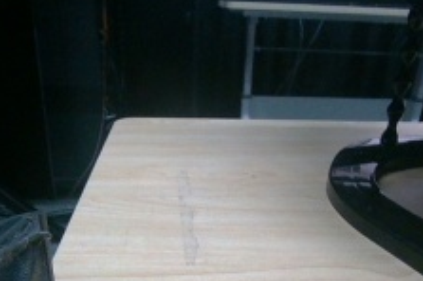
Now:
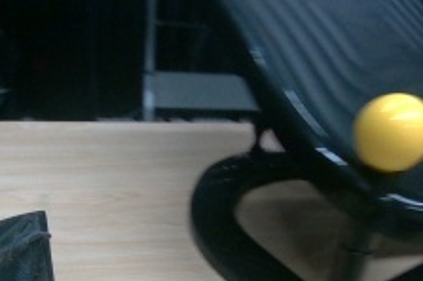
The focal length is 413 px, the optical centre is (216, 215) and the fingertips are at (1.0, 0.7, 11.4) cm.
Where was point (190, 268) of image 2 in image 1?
[341, 234]
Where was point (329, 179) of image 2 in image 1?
out of view
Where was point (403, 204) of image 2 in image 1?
out of view
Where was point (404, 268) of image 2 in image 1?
out of view
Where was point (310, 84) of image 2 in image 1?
out of view
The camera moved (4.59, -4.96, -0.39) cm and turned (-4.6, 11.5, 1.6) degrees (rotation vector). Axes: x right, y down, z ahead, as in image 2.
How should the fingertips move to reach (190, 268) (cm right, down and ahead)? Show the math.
Match in image 1: (341, 234)
Lens distortion: small
With the camera's turn undone = (341, 234) rotated by (4.6, -11.5, -1.6) degrees = (255, 198)
Parallax in y = 198 - 268 = -70 px
Pixels from centre = 198 - 215 = -17 px
Depth = (focal length * move down - pixels from centre * move ahead) / parallax = (413 * (-4.96) - (-17) * (-0.39)) / (-70) = (-2048.48 - 6.63) / (-70) = -2055.11 / (-70) = 29.4 cm
Right of the camera = (x - centre x) * depth / focal length = (190 - 216) * 29.4 / 413 = -1.9 cm
Down from the camera = (y - centre y) * depth / focal length = (268 - 215) * 29.4 / 413 = 3.8 cm
Offset = (right, down, depth) - fingertips = (-1.9, 3.8, 29.4) - (1.0, 0.7, 11.4) = (-2.9, 3.1, 18.0) cm
Is that point where the fingertips would close? no
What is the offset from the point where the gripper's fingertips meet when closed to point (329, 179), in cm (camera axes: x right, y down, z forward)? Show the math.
Match in image 1: out of view, so can't triangulate
Estimated depth: about 18.7 cm
Right of the camera = (x - centre x) * depth / focal length = (329 - 216) * 18.7 / 413 = 5.1 cm
Down from the camera = (y - centre y) * depth / focal length = (179 - 215) * 18.7 / 413 = -1.6 cm
Offset = (right, down, depth) - fingertips = (5.1, -1.6, 18.7) - (1.0, 0.7, 11.4) = (4.1, -2.3, 7.3) cm
Is that point where the fingertips would close? no
